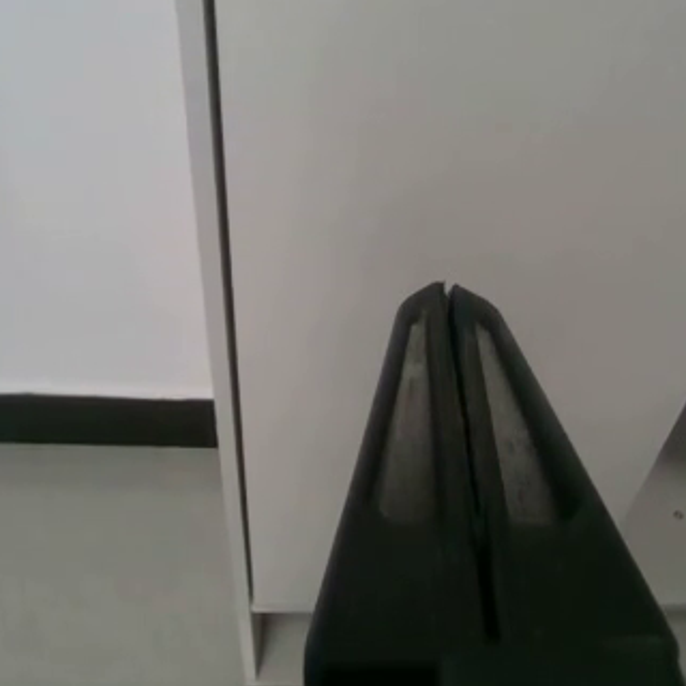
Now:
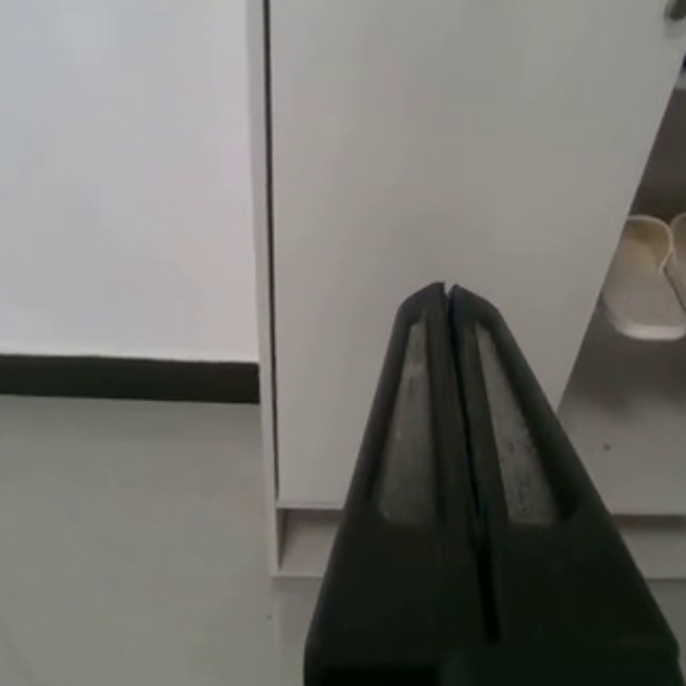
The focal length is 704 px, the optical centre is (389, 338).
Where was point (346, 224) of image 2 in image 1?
[329, 232]
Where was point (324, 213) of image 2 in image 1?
[293, 215]
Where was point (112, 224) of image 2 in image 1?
[36, 228]
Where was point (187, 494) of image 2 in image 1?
[140, 570]
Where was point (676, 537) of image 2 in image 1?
out of view
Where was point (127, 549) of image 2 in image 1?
[58, 649]
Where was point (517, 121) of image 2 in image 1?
[622, 56]
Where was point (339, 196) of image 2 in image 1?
[317, 186]
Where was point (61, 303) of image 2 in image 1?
out of view
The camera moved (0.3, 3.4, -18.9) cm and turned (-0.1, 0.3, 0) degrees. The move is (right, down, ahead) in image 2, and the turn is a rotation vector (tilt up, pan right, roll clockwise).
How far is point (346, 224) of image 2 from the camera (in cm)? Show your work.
Match in image 1: (329, 232)
Lens distortion: small
Corrected for the turn = (329, 232) rotated by (0.1, -0.3, 0) degrees = (325, 231)
Parallax in x = 325 − 346 = -21 px
Pixels from centre = 325 − 389 = -64 px
Depth = (focal length × move right − pixels from centre × move ahead) / parallax = (704 × 0.3 − (-64) × (-18.9)) / (-21) = (211.2 − 1209.6) / (-21) = -998.4 / (-21) = 47.5 cm
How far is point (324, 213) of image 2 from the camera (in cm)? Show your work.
Match in image 1: (293, 215)
Lens distortion: small
Corrected for the turn = (293, 215) rotated by (0.1, -0.3, 0) degrees = (289, 214)
Parallax in x = 289 − 324 = -35 px
Pixels from centre = 289 − 389 = -100 px
Depth = (focal length × move right − pixels from centre × move ahead) / parallax = (704 × 0.3 − (-100) × (-18.9)) / (-35) = (211.2 − 1890) / (-35) = -1678.8 / (-35) = 48.0 cm
